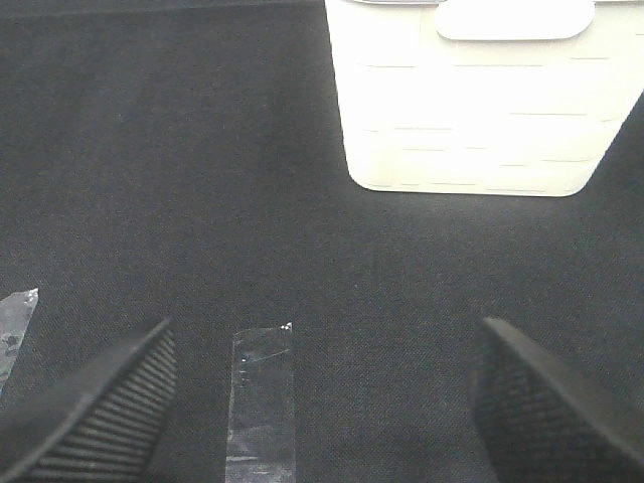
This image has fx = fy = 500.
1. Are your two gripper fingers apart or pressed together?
Apart
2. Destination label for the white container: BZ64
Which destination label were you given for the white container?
BZ64
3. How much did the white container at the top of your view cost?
Can't tell from the photo
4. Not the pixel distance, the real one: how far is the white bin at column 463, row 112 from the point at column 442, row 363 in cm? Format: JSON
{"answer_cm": 18.4}
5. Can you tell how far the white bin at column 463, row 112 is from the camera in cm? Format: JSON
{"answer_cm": 37.6}
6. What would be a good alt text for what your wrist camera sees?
A white plastic container sits on a dark surface marked with strips of clear tape, with blurry gripper fingers in the foreground.
